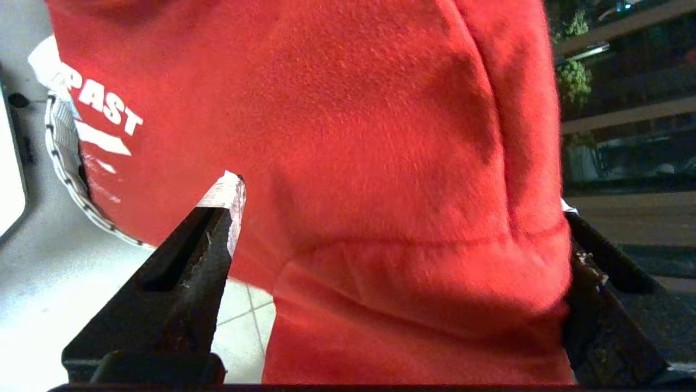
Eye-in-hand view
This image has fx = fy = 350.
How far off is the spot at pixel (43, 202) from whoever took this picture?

The camera sees the spot at pixel (43, 202) at a depth of 22.6 inches.

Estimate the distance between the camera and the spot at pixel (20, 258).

From where the picture was taken, the spot at pixel (20, 258) is about 22.0 inches away.

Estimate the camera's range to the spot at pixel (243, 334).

The spot at pixel (243, 334) appears at a camera distance of 31.7 inches.

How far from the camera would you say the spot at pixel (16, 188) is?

From where the picture was taken, the spot at pixel (16, 188) is about 20.1 inches away.

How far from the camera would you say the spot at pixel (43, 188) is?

Measured from the camera, the spot at pixel (43, 188) is 22.6 inches away.

